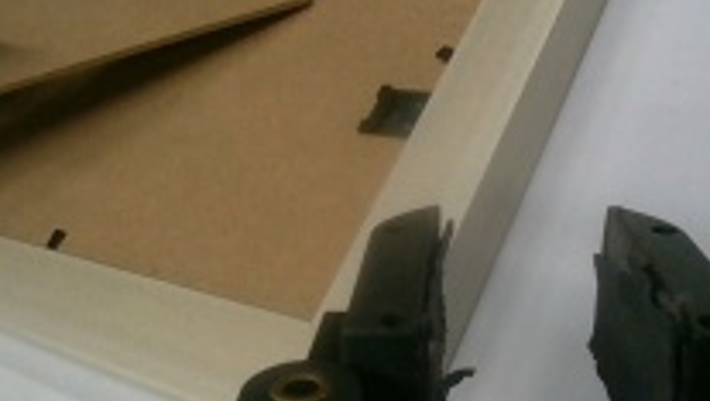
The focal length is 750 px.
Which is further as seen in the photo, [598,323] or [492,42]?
[492,42]

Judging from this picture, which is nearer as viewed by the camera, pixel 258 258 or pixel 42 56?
pixel 258 258

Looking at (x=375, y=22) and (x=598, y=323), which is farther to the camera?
(x=375, y=22)

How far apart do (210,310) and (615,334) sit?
10.3 cm

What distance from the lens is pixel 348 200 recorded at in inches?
7.01

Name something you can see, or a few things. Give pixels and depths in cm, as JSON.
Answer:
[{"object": "brown back board", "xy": [217, 173], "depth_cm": 20.6}]

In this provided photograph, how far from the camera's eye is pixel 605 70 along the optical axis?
178 millimetres

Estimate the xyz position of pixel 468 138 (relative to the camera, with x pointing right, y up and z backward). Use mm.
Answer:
(25, 13, -163)

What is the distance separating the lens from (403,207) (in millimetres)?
160

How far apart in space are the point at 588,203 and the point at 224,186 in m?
0.095

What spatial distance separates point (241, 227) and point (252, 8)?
76mm

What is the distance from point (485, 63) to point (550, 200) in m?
0.036

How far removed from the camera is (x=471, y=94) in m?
0.170

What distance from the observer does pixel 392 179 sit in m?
0.167

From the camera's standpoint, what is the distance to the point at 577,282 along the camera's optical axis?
0.148 m

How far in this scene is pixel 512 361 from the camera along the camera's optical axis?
0.476ft

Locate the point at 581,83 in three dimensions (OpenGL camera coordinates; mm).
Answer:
(56, 29, -179)

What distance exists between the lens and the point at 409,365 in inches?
2.91
